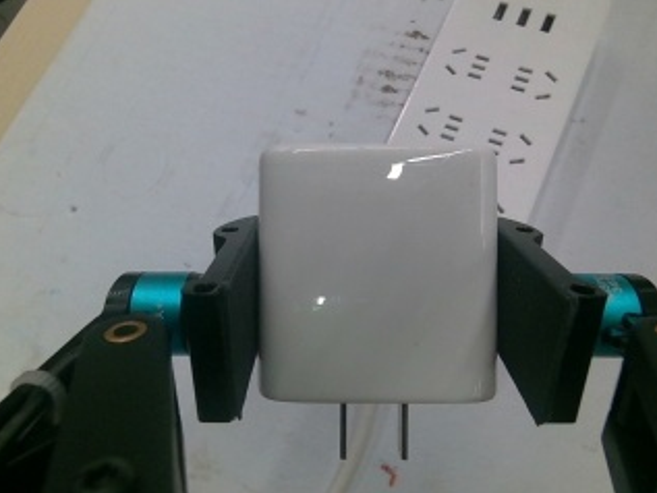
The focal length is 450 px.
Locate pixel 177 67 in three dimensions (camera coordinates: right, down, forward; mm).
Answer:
(-112, -132, 332)

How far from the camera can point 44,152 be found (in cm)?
33.3

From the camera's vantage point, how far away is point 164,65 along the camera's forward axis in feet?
1.096

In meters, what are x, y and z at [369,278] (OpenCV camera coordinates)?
(0.007, 0.006, 0.079)

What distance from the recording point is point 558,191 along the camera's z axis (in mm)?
260

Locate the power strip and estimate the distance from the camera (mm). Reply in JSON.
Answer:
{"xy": [502, 77], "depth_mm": 254}

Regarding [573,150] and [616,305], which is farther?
[573,150]

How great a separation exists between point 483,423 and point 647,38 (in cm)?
25.4

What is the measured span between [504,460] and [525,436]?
0.017m

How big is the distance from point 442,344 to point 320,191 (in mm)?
35

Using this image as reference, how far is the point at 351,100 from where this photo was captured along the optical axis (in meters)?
0.299

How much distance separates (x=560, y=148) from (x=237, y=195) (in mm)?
202

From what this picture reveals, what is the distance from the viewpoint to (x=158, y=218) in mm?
301

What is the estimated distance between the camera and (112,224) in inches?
12.05

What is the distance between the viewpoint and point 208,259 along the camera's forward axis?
28.7 centimetres

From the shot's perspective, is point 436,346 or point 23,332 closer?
point 436,346

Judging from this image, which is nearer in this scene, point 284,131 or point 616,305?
point 616,305

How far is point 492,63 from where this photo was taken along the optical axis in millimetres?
257
